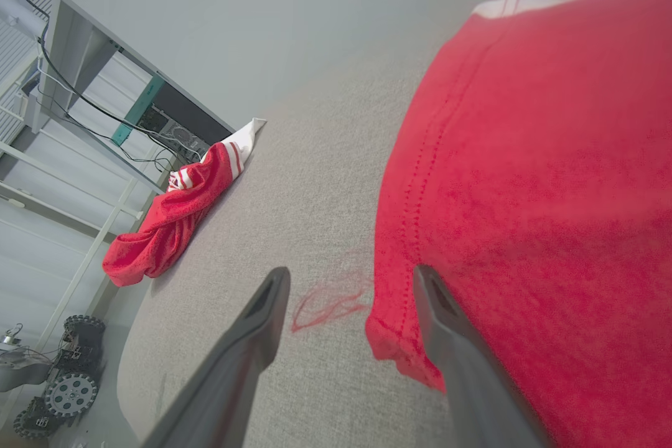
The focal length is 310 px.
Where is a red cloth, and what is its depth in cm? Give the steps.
Location: (144, 252)
Edge pixels: (115, 285), (234, 145)
Size in pixels = √((234 - 115)² + (285 - 145)²) = 184 px
Physical size ≈ 22.4 cm
Depth = focal length × physical size / size in pixels = 310 × 22.4 / 184 = 37.7 cm
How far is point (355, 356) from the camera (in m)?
0.145
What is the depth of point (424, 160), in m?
0.098
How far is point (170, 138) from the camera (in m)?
1.424
